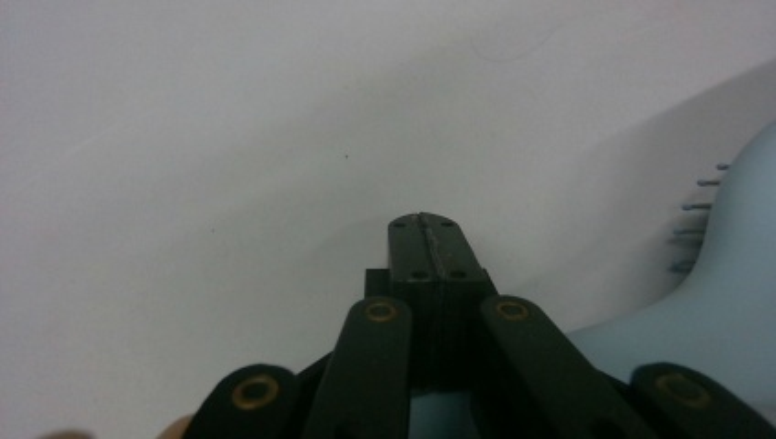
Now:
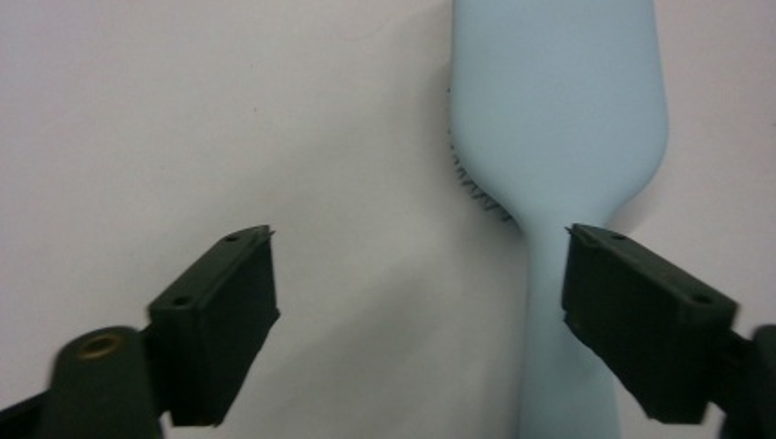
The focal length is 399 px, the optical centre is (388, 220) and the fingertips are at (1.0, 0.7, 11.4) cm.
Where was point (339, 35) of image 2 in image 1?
[475, 53]
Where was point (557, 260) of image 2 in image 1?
out of view
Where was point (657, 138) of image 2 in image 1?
out of view
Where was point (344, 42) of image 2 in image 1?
[483, 66]
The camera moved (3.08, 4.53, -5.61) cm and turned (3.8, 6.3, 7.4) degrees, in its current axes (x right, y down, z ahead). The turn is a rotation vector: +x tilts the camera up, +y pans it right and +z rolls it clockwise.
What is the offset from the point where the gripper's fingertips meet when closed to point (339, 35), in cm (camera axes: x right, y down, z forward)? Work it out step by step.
In image 1: (475, 53)
Lens distortion: small
Corrected for the turn = (475, 53) rotated by (-3.8, -6.3, -7.4) degrees = (409, 79)
Parallax in x = 409 - 339 = 70 px
Pixels from centre = 409 - 388 = 21 px
Depth = (focal length * move right - pixels from centre * move ahead) / parallax = (399 * 3.08 - 21 * (-5.61)) / 70 = (1228.92 - (-117.81)) / 70 = 1346.73 / 70 = 19.2 cm
Right of the camera = (x - centre x) * depth / focal length = (339 - 388) * 19.2 / 399 = -2.4 cm
Down from the camera = (y - centre y) * depth / focal length = (35 - 220) * 19.2 / 399 = -8.9 cm
Offset = (right, down, depth) - fingertips = (-2.4, -8.9, 19.2) - (1.0, 0.7, 11.4) = (-3.4, -9.6, 7.8) cm
Is that point where the fingertips would close? no
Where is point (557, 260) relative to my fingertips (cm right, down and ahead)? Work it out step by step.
In image 1: out of view, so can't triangulate
Depth: about 12.1 cm
Right of the camera = (x - centre x) * depth / focal length = (557 - 388) * 12.1 / 399 = 5.1 cm
Down from the camera = (y - centre y) * depth / focal length = (260 - 220) * 12.1 / 399 = 1.2 cm
Offset = (right, down, depth) - fingertips = (5.1, 1.2, 12.1) - (1.0, 0.7, 11.4) = (4.1, 0.5, 0.7) cm
Is that point where the fingertips would close? maybe
